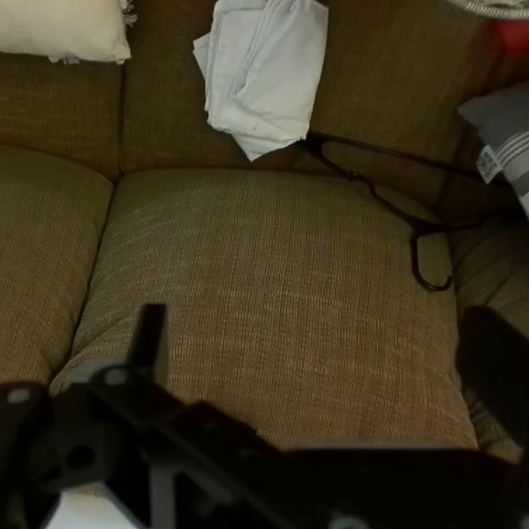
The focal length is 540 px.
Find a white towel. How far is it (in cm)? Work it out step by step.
Pixel: (258, 54)
Endpoints: (205, 80), (319, 80)
Apparent size = 319 - 205 = 114 px
True size ≈ 15.6 cm
Distance = focal length * true size / apparent size = 540 * 15.6 / 114 = 73.9 cm
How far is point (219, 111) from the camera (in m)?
0.754
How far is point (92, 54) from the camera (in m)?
0.705
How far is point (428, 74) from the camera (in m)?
0.751
